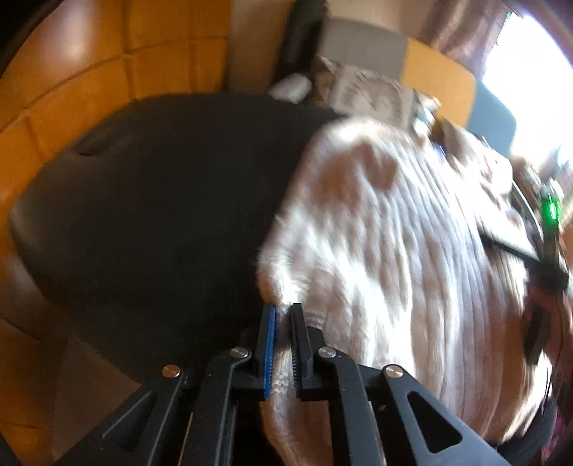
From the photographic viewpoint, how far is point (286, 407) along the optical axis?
0.094m

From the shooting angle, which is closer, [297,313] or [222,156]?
[297,313]

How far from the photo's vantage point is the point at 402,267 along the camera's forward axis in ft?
0.529

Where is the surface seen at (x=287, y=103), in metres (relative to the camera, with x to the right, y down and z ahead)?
(0.008, -0.337, 0.430)

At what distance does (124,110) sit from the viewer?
0.393 m

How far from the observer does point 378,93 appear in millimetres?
652

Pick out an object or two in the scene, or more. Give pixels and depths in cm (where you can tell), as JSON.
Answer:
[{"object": "sweater", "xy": [376, 233], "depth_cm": 18.0}, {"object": "green light", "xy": [552, 212]}, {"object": "table", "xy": [161, 197], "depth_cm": 21.2}]

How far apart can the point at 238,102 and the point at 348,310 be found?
19.21 inches

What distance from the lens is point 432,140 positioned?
73.5 centimetres

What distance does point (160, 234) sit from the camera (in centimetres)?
18.5

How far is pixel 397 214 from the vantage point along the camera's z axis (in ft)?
0.653

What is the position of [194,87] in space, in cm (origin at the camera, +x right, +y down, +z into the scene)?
(-43.8, -78.5, 78.5)

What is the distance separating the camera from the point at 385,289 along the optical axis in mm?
149

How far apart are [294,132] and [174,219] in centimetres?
25.2

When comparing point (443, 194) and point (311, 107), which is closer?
point (443, 194)

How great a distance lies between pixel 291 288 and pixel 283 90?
0.645 meters

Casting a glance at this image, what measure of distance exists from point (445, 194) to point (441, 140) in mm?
758

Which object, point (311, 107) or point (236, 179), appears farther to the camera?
point (311, 107)
